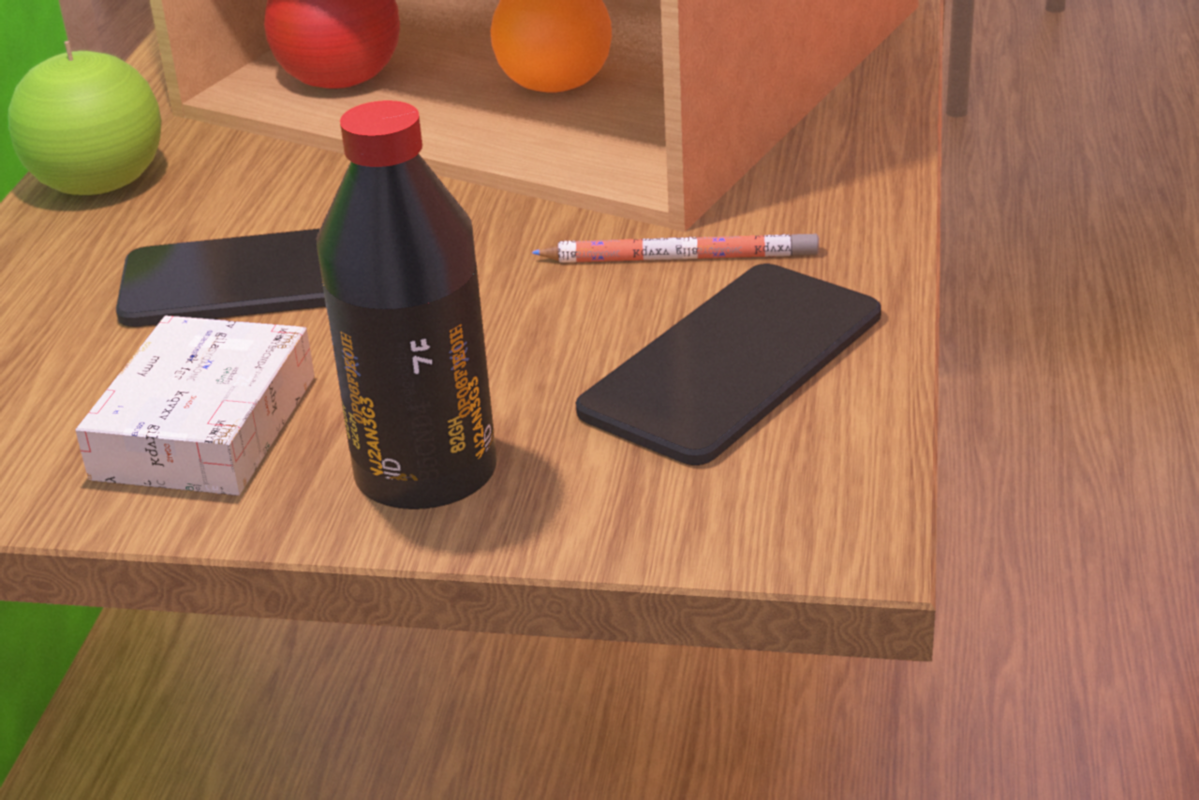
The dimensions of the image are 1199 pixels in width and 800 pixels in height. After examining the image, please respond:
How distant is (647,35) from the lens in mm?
1130

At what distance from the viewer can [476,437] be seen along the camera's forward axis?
0.76 m

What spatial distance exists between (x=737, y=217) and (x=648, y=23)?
240 millimetres

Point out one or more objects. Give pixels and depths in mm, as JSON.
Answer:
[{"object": "box", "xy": [197, 406], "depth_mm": 784}, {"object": "phone", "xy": [221, 278], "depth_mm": 912}]

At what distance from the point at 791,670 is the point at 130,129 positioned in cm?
80.7

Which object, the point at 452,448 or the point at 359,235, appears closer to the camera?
the point at 359,235

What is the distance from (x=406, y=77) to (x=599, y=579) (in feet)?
1.55

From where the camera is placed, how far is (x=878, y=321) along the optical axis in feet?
2.82

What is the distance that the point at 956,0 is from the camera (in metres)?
2.33

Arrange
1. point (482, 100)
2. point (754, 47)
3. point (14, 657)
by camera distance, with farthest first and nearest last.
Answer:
point (14, 657), point (482, 100), point (754, 47)

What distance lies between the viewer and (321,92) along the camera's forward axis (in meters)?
1.09

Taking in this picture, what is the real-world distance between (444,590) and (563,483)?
74 millimetres

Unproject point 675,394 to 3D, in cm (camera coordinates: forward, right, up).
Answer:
(80.7, 3.3, 0.2)

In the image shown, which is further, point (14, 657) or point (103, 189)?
point (14, 657)

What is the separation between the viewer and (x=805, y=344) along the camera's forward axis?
835mm

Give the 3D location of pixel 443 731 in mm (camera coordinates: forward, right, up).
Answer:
(1525, -129, -274)

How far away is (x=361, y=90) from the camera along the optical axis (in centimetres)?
108.5

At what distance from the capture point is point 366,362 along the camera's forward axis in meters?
0.72
